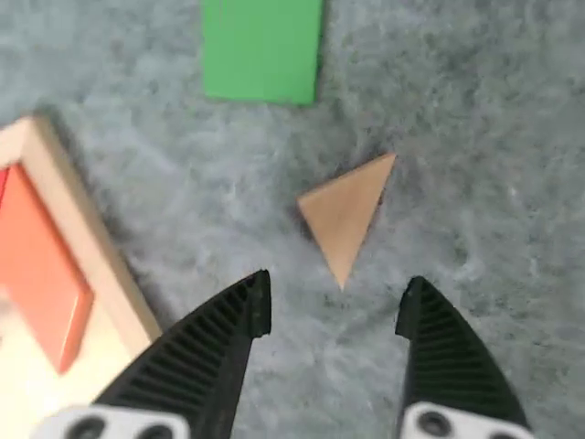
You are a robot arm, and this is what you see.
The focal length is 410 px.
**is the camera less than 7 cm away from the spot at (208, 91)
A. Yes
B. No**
B

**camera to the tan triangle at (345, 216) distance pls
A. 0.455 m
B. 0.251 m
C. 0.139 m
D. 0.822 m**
C

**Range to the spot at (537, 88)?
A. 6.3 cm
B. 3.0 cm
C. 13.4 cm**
C

